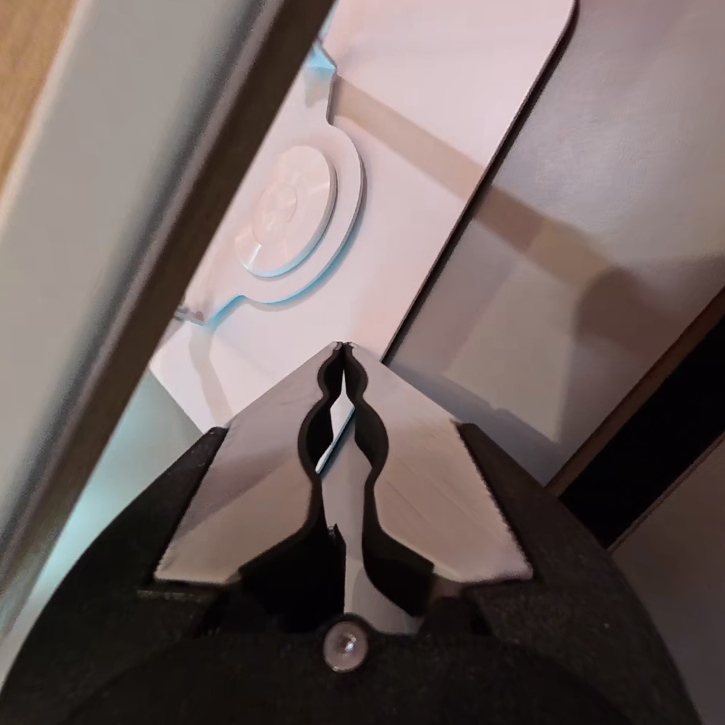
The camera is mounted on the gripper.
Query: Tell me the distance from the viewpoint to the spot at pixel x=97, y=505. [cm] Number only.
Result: 25.6
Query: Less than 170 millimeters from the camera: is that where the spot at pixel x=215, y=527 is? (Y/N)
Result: Y
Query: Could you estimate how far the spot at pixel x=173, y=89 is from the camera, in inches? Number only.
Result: 1.7
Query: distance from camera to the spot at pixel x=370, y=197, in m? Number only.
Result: 0.173
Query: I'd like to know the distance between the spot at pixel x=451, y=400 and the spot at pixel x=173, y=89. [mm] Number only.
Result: 108
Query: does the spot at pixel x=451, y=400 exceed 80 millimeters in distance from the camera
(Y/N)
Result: Y
